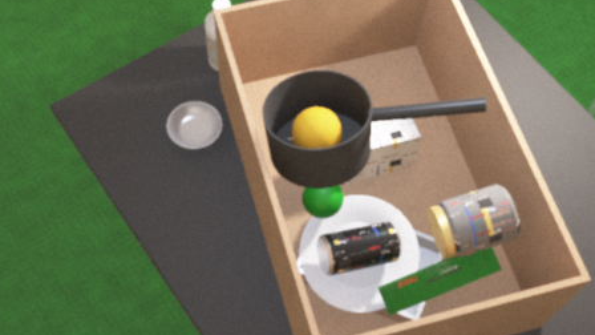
Relative to the camera, the spot at pixel (267, 180) sits at a depth of 3.9 feet.
Of the bowl at (194, 125) and the box at (437, 279), the one with the larger depth is the bowl.
The spot at pixel (389, 249) has a depth from the camera of 4.1 feet.
The scene depth at the spot at pixel (403, 209) is 4.6 feet.
The camera sees the ball at (323, 201) at a depth of 4.1 feet.
From where the picture was taken, the jar at (473, 222) is about 3.8 feet away.
By my estimate, the spot at pixel (174, 221) is 4.6 feet from the camera.
From the camera's viewpoint, the farther of the spot at pixel (423, 29) and the spot at pixel (388, 305) is the spot at pixel (423, 29).
